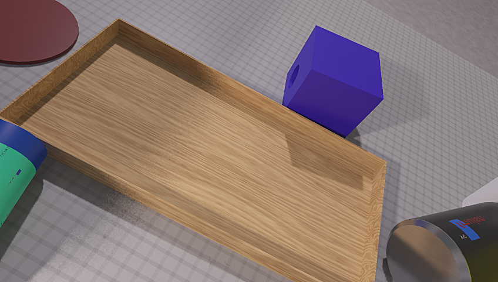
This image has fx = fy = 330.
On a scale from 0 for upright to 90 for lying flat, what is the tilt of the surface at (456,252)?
46°
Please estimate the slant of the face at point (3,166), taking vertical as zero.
53°
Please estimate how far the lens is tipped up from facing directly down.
40°
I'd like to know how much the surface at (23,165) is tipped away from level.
62°
